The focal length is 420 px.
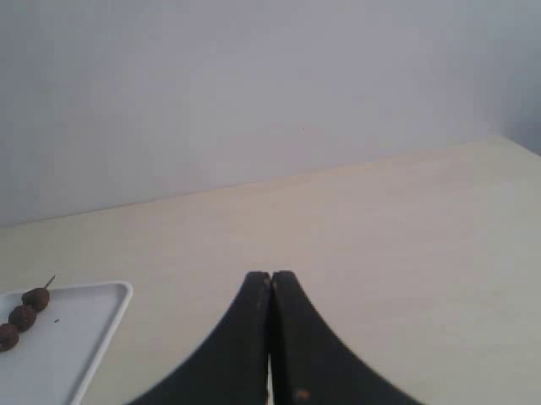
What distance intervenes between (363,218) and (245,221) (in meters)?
0.166

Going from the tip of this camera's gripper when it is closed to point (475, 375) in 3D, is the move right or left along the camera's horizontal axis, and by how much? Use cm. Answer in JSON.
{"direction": "right", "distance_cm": 16.2}

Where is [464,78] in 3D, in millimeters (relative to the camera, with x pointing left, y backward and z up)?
(-298, -640, 165)

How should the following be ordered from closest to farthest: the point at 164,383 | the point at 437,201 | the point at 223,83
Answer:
the point at 164,383 < the point at 437,201 < the point at 223,83

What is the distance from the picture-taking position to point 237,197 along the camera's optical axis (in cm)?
67.2

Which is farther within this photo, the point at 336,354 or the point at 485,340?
the point at 485,340

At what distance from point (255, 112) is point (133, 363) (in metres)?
0.388

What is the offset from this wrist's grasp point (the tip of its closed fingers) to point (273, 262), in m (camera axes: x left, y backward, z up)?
(-0.004, -0.382, -0.059)

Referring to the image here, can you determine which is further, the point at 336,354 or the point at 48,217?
the point at 48,217

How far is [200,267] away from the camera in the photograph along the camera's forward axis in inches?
20.35

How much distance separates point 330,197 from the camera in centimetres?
62.3

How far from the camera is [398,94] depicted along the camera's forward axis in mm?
644

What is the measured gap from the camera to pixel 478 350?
352 mm

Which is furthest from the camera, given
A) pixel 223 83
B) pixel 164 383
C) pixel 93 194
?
pixel 93 194

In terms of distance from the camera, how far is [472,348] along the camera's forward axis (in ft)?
1.163

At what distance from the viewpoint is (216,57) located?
0.596m

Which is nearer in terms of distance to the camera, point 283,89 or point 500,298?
point 500,298

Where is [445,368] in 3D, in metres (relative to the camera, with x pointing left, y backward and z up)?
(-0.143, -0.342, -0.149)

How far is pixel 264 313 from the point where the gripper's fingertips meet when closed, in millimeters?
29

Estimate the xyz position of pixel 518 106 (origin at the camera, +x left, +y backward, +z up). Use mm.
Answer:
(-399, -672, 127)

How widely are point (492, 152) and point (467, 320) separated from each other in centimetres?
37.8

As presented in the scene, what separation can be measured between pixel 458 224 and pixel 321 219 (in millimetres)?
169

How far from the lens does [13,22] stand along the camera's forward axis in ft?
1.817

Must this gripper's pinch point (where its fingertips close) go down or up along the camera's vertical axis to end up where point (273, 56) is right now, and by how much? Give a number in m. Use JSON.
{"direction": "up", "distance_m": 0.220}

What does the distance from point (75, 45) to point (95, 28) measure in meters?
0.038

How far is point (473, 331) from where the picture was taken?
370mm

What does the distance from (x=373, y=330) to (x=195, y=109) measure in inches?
16.01
